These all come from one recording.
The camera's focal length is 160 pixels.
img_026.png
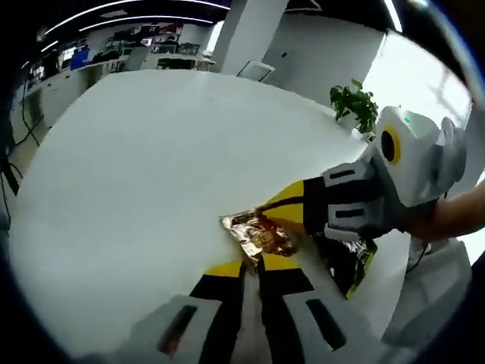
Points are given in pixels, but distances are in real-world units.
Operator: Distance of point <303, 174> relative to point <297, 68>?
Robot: 123.7 in.
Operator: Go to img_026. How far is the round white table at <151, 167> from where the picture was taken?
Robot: 6.7 in.
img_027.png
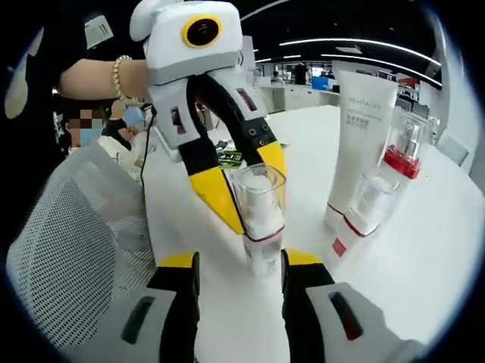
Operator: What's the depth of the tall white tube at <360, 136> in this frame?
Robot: 4.5 in.
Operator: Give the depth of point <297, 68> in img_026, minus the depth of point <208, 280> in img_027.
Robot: 88.1 in.
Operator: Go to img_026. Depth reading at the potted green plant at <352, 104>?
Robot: 27.6 in.
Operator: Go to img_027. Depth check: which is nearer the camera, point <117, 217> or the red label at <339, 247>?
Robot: The red label at <339, 247>.
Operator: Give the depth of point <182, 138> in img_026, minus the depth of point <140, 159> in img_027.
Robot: -21.3 in.
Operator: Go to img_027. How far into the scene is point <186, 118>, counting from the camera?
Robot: 4.0 in.
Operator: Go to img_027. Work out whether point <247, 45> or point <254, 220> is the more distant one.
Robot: Point <247, 45>.
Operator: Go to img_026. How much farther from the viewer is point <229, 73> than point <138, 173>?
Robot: 83.7 in.
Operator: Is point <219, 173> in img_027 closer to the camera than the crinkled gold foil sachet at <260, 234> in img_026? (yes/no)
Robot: Yes.
